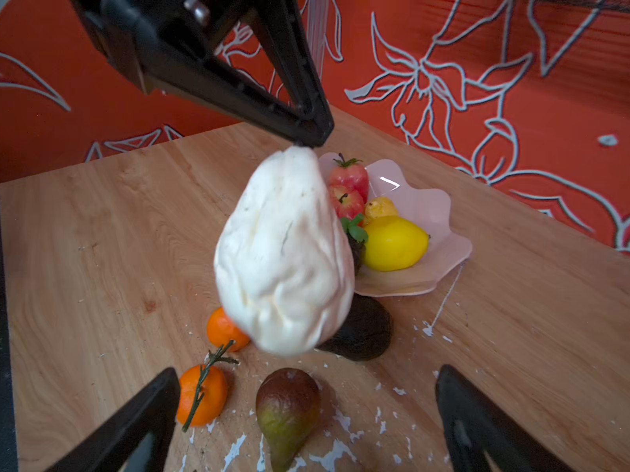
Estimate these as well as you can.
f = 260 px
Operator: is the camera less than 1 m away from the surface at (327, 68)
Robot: yes
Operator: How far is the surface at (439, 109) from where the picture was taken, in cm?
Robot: 56.0 cm
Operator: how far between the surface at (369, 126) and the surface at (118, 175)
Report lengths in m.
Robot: 0.561 m
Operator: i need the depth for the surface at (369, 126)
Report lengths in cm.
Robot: 68.5 cm
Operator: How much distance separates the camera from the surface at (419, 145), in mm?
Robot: 620 mm
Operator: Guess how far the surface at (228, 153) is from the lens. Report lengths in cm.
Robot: 53.3 cm
